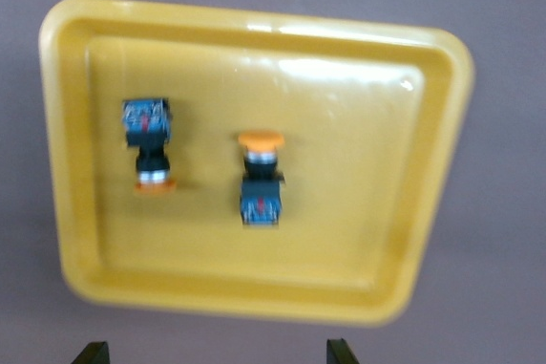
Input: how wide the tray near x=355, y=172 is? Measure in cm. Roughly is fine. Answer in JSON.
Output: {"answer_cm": 33}
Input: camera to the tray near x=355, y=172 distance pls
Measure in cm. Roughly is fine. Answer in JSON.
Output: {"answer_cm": 34}
